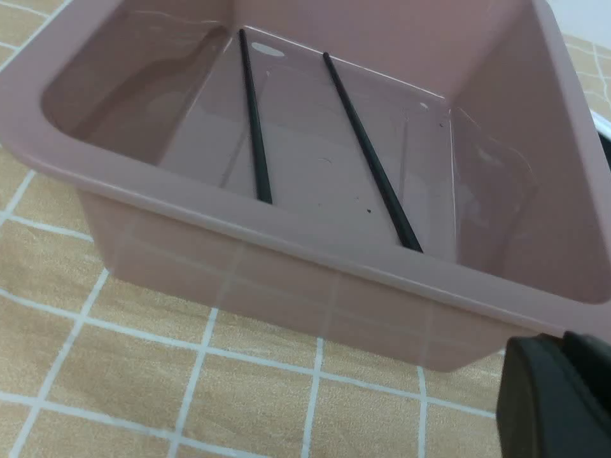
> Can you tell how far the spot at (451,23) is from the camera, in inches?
~15.2 inches
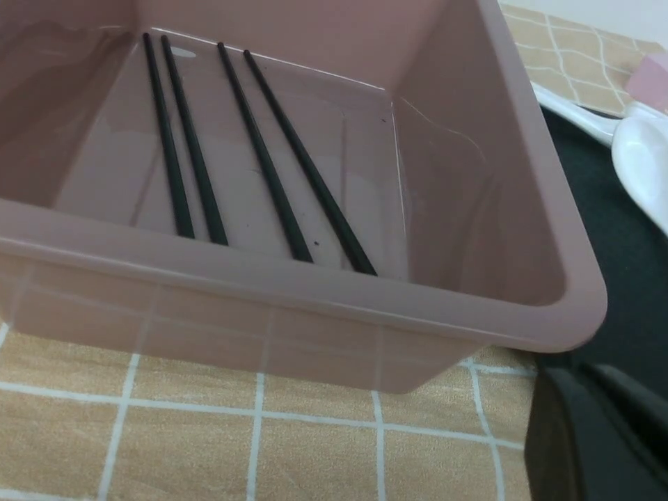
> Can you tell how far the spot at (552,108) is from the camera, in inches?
~17.6 inches
